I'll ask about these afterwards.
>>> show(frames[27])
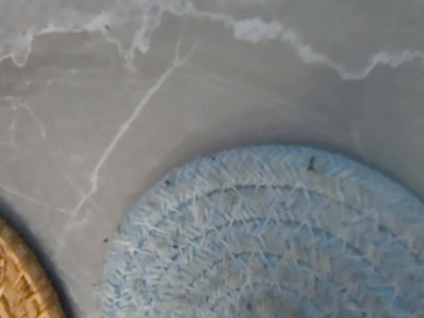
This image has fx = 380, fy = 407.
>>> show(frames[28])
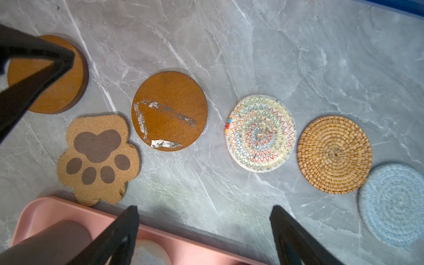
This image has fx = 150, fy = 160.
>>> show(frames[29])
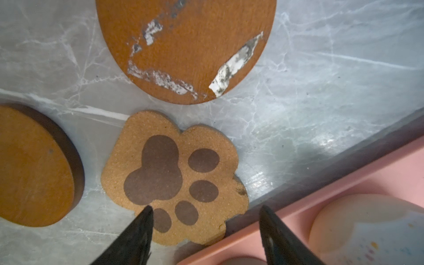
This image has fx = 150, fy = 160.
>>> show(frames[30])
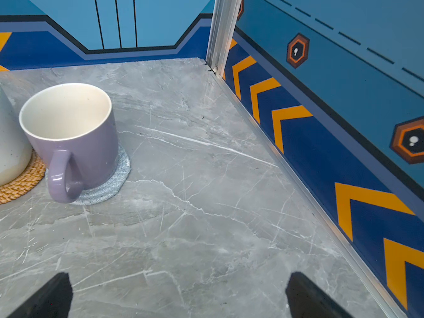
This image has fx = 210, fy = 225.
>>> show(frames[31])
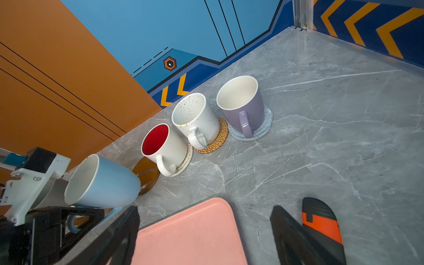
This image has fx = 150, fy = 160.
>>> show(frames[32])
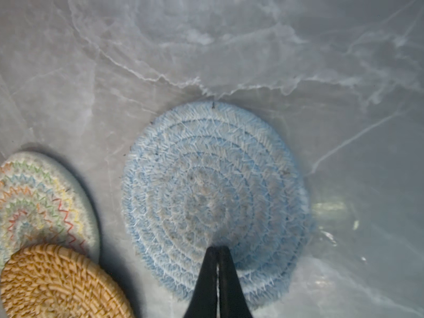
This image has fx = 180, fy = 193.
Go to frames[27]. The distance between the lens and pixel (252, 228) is 87 mm.
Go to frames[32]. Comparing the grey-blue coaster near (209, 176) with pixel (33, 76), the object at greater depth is pixel (33, 76).
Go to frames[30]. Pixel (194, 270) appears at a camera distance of 221 mm.
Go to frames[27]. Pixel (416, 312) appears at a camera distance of 77 mm.
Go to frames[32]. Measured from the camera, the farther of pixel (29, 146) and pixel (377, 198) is pixel (29, 146).
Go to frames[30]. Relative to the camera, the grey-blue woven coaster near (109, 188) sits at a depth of 247 mm.
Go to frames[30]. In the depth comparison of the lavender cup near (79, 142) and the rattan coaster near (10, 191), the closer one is the lavender cup.
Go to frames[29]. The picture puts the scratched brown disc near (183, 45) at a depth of 94 mm.
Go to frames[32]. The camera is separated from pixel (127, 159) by 110 mm.
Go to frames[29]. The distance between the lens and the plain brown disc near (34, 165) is 125 mm.
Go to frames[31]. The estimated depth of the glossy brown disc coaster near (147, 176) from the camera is 408 mm.
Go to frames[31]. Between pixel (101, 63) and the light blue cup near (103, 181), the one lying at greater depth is pixel (101, 63).
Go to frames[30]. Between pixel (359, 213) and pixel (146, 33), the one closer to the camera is pixel (359, 213).
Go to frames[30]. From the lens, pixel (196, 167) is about 306 mm away.
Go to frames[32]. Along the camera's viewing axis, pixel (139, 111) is 106 mm out.
